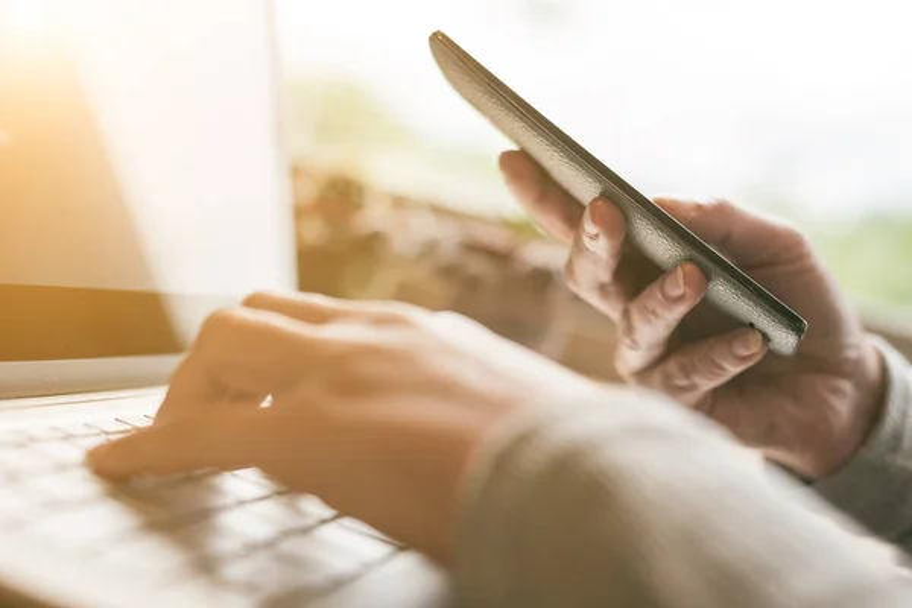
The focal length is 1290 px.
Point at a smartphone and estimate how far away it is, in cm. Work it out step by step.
Location: (622, 193)
Endpoints: (430, 47), (798, 345)
Apparent size = sqrt((798 - 430)^2 + (345 - 47)^2) = 474 px
Actual size: about 14.0 cm
Distance from the camera = focal length * actual size / apparent size = 1290 * 14.0 / 474 = 38.1 cm
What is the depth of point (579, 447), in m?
0.254
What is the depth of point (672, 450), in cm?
25.8
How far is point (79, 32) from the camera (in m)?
0.457
